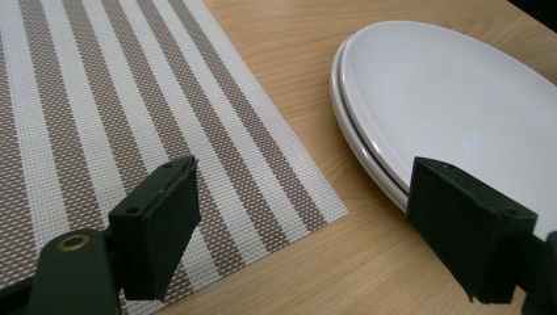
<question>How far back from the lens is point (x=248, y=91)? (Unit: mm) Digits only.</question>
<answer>182</answer>
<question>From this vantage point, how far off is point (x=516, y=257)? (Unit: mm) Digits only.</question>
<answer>63</answer>
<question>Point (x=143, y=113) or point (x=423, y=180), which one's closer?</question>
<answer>point (x=423, y=180)</answer>
